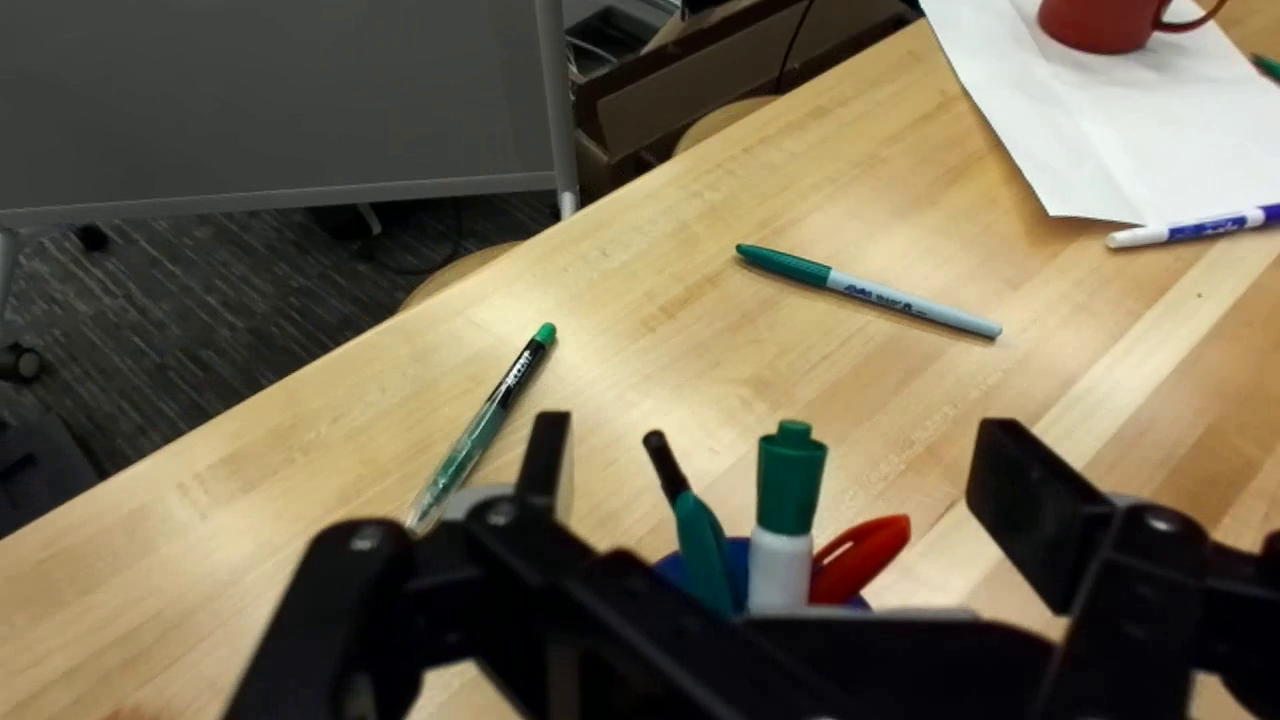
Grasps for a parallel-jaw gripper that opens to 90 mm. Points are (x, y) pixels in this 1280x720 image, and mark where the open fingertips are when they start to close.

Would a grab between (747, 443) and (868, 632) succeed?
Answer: Yes

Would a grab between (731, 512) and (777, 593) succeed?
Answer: No

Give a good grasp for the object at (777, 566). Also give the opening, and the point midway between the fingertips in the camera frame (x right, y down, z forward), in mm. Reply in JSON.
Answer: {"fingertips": [[647, 492], [922, 605]], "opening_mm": 81, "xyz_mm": [39, 53, 208]}

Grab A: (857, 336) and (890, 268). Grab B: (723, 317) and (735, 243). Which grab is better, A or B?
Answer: A

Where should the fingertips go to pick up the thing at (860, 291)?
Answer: [[826, 318], [869, 269]]

